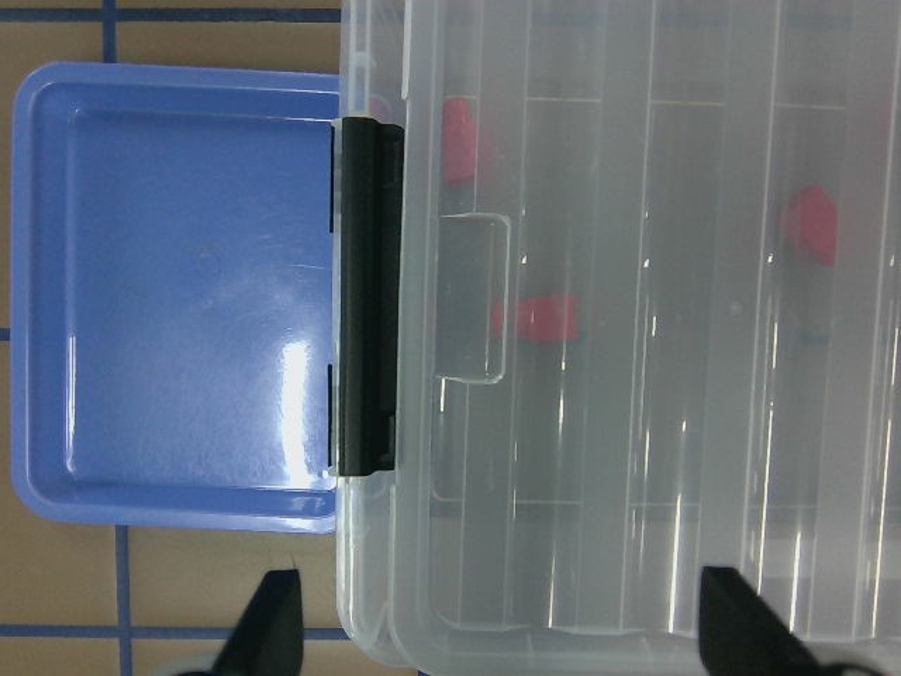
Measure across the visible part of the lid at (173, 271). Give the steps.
True span ≈ 33.1 cm
Endpoints: (171, 524), (175, 68)
Span in the image = √((175 - 171)² + (524 - 68)²) = 456 px
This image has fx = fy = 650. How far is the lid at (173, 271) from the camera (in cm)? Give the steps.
Distance = focal length × true span / span in the image = 650 × 33.1 / 456 = 47.2 cm
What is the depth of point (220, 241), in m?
0.494
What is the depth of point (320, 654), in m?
0.516
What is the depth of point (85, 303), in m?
0.496
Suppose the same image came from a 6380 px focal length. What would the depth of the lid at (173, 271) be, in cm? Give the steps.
Distance = focal length × true span / span in the image = 6380 × 33.1 / 456 = 463.1 cm
